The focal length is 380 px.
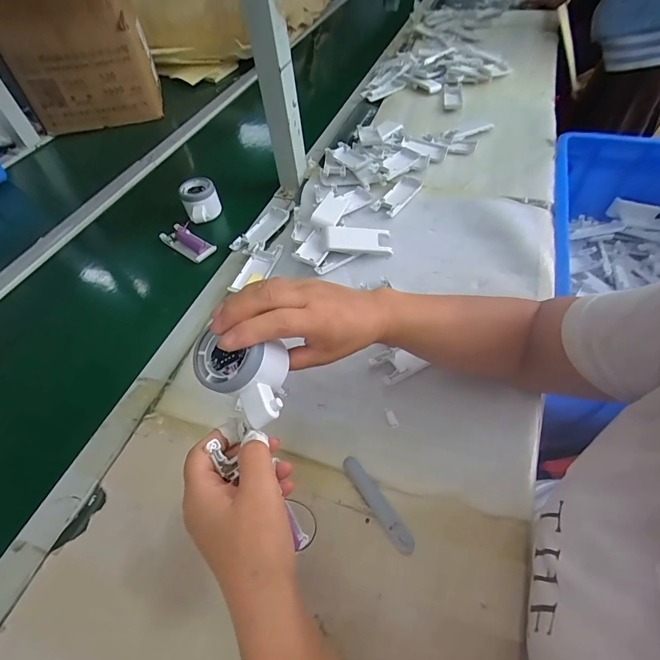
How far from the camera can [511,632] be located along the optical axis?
29.7 cm

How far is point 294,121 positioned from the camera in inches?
24.00

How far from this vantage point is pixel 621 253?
2.415 ft

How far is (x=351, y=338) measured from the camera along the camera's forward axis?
0.324m

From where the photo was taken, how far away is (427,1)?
126.9 cm

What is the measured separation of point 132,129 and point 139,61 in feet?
0.502

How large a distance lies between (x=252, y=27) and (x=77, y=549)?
63.3 cm

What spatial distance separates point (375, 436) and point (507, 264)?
0.997ft

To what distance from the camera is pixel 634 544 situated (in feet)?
0.717

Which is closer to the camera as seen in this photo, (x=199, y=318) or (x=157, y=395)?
(x=157, y=395)

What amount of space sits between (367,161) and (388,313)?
17.02 inches

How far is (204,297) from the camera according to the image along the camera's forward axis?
21.46 inches

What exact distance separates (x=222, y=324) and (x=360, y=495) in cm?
21.3

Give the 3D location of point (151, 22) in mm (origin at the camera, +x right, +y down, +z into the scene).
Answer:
(-489, -840, 1050)

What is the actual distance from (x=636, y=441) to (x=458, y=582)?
17.9cm

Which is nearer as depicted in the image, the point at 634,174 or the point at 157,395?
the point at 157,395

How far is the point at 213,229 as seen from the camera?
667mm

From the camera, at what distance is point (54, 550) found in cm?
35.2

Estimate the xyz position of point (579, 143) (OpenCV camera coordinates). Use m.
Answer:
(0.464, -0.348, 0.715)

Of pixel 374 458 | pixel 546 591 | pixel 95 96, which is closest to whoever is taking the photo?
pixel 546 591

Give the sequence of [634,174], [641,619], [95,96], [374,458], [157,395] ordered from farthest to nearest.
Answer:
[95,96] → [634,174] → [157,395] → [374,458] → [641,619]

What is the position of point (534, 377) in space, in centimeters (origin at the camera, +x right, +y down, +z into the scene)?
(20.1, 4.6, 37.9)

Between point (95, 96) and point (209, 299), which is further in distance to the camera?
point (95, 96)
